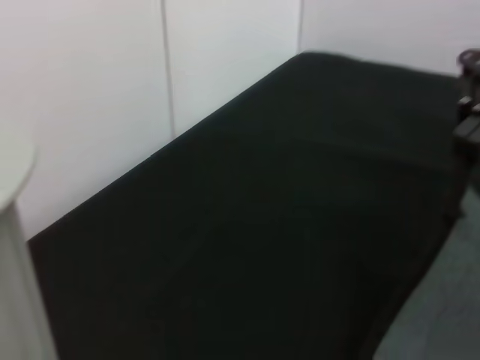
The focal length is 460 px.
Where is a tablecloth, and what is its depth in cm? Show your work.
Pixel: (262, 211)
Endpoints: (82, 204), (460, 204)
Apparent span = 460 - 82 = 378 px
Physical span: about 36.3 cm
Depth = focal length * physical span / apparent span = 460 * 36.3 / 378 = 44.2 cm
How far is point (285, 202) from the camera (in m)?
0.448
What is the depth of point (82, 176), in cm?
43.0
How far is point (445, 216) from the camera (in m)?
0.431
